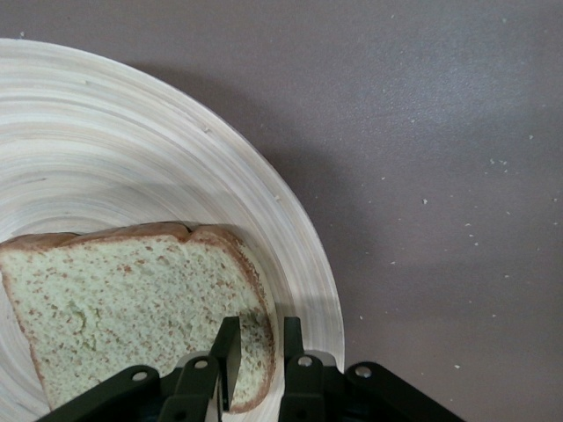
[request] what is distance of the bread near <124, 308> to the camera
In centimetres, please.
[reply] Depth: 17.4 cm.
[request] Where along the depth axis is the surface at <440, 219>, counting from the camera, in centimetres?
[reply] Its depth is about 18.7 cm.
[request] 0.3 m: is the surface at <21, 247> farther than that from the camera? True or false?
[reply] false
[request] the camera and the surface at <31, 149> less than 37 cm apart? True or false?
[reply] true
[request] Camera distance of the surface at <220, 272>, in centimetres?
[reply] Depth: 16.2 cm.
